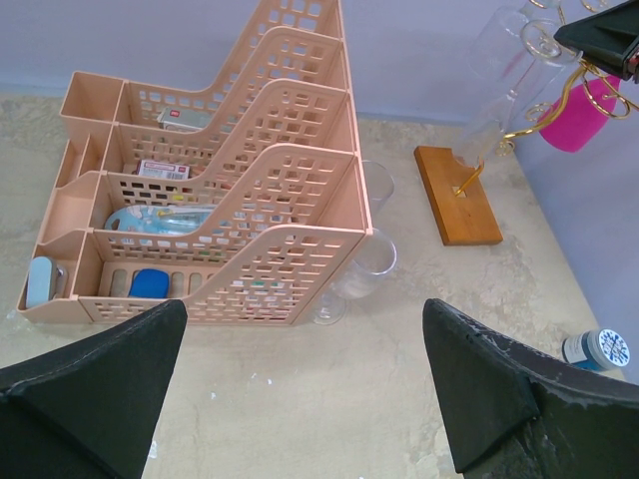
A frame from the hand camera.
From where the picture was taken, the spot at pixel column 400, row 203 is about 71 centimeters away.
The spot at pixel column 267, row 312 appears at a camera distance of 48 centimeters.
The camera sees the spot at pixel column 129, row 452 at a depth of 10 centimeters.
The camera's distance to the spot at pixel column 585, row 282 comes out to 77 centimeters.
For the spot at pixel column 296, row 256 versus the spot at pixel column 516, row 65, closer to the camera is the spot at pixel column 296, row 256.
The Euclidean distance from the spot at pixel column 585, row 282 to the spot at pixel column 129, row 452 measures 88 centimeters.
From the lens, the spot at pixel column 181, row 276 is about 52 centimeters away.
